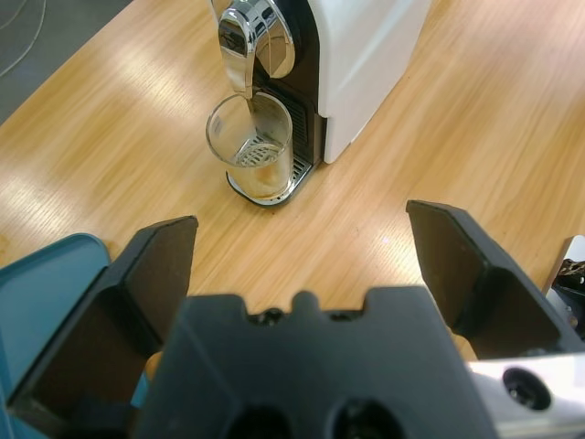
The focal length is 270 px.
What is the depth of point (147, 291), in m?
0.08
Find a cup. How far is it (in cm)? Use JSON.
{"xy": [249, 132], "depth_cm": 29.9}
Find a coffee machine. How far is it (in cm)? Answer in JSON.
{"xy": [330, 58], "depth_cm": 17.2}
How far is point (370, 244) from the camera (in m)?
0.31
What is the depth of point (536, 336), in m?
0.06
